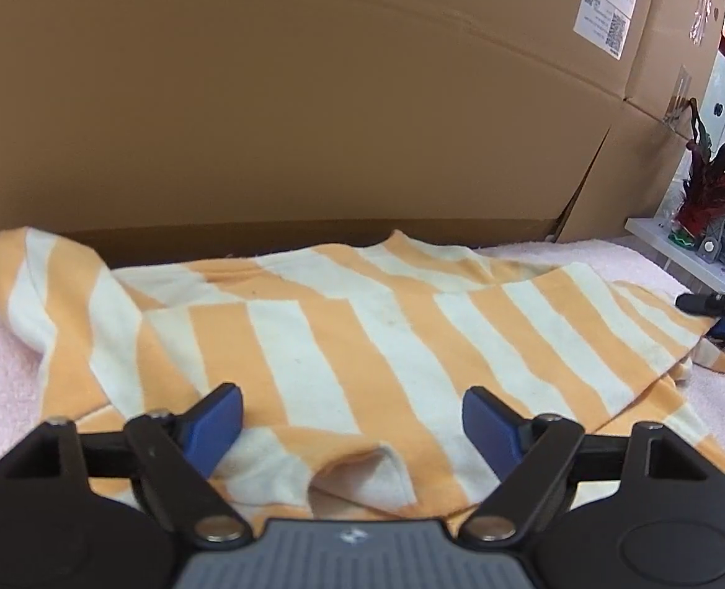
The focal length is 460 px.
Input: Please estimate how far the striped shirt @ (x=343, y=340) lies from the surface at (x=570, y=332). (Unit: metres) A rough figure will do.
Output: Around 0.14 metres.
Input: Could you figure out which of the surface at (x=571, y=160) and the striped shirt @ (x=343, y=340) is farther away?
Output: Probably the surface at (x=571, y=160).
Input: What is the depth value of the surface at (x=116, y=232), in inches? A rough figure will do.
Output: Looks like 9 inches.
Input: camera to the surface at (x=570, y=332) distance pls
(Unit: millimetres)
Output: The depth is 238 millimetres.
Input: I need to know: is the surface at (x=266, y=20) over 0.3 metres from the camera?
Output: Nope
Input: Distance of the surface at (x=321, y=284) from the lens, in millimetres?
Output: About 222 millimetres.
